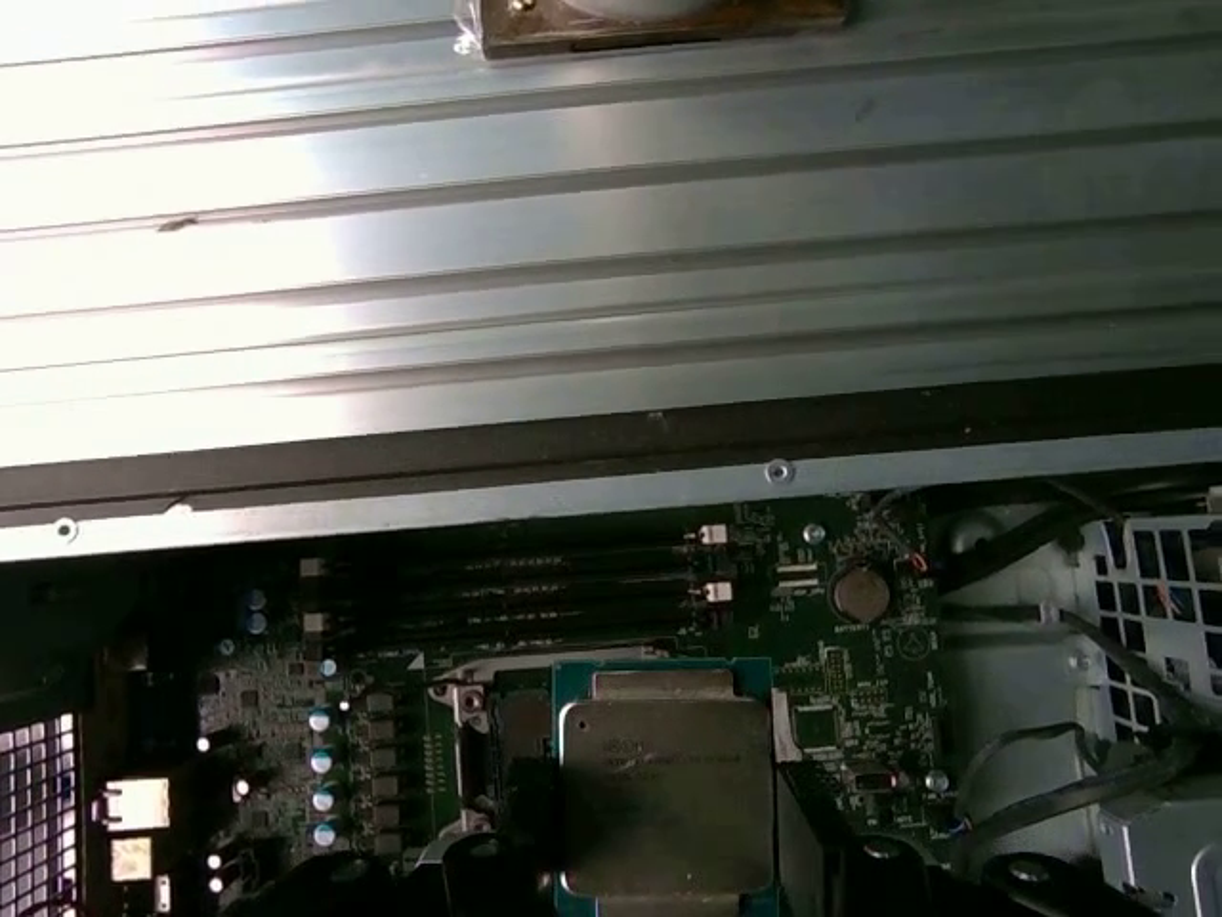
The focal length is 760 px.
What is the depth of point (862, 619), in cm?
27.9
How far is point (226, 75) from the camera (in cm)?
31.9
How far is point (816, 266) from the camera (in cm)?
30.1
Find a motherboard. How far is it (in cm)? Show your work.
Position in the image: (379, 692)
Opposite edges: (199, 713), (937, 673)
Apparent size = sqrt((937 - 199)^2 + (713 - 673)^2) = 739 px
Physical size ≈ 28.2 cm
Depth = focal length * physical size / apparent size = 760 * 28.2 / 739 = 29.0 cm
